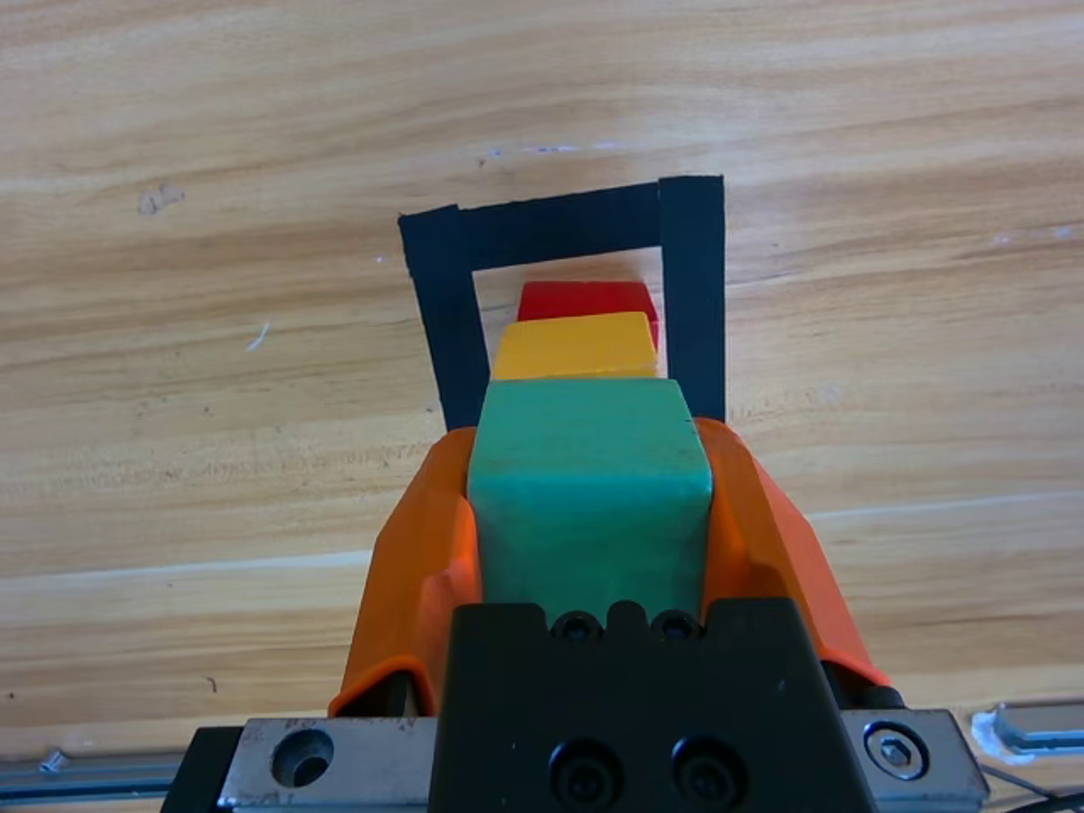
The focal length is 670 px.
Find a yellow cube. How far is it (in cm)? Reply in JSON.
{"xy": [607, 346], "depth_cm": 15.8}
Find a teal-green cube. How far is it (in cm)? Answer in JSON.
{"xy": [588, 483], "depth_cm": 10.7}
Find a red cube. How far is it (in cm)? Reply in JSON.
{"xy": [547, 300], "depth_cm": 20.8}
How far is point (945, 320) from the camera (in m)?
0.221
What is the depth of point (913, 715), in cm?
6.9
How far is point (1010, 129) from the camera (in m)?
0.194
